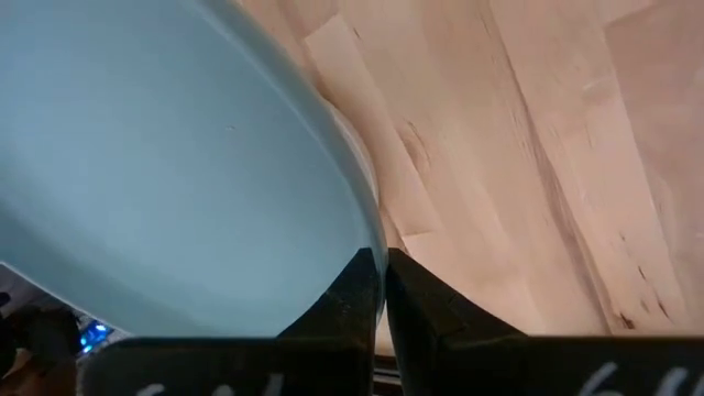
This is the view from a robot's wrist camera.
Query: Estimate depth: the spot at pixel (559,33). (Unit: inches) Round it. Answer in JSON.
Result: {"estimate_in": 8}
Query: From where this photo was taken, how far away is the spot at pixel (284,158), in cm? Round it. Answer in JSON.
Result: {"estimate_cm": 10}
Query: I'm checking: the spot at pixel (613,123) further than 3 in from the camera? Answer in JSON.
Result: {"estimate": true}
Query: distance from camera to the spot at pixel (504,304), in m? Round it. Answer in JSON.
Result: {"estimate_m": 0.31}
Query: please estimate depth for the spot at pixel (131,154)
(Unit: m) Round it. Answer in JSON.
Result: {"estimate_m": 0.12}
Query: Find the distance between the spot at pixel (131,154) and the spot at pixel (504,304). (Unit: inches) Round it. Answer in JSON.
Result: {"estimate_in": 12}
